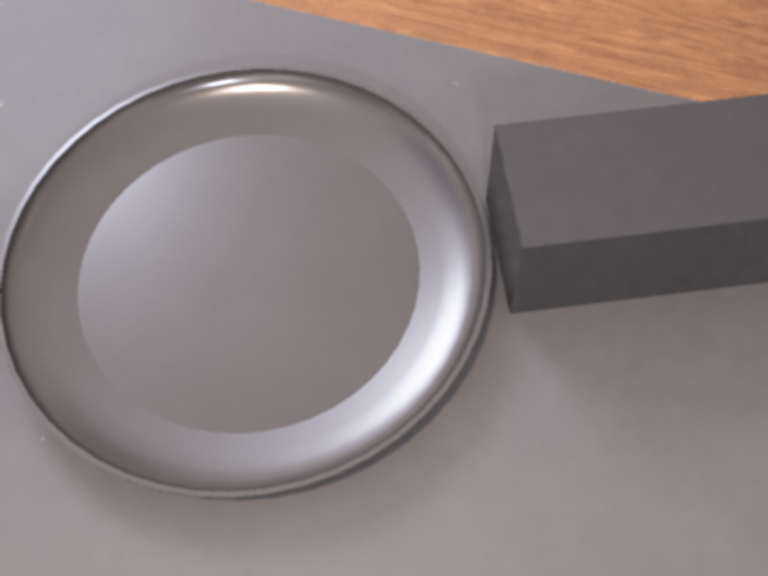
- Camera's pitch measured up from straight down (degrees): 29
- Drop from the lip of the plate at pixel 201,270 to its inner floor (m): 0.018
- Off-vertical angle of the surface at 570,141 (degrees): 90
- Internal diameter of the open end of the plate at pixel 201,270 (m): 0.267
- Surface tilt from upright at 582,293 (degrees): 0
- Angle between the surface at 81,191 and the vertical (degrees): 73
